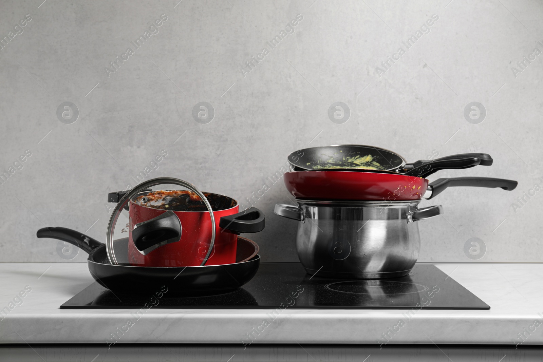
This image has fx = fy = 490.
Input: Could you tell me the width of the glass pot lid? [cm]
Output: Around 16.0 cm, I'd say.
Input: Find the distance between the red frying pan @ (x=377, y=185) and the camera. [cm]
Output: 78.1 cm or so.
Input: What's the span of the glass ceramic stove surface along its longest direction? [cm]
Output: Looks like 60.9 cm.
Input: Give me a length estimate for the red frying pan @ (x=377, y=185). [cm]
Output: close to 37.9 cm
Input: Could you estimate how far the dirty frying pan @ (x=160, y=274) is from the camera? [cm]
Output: The dirty frying pan @ (x=160, y=274) sits about 66.1 cm away.
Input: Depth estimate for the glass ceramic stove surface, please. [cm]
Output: The glass ceramic stove surface sits about 72.5 cm away.
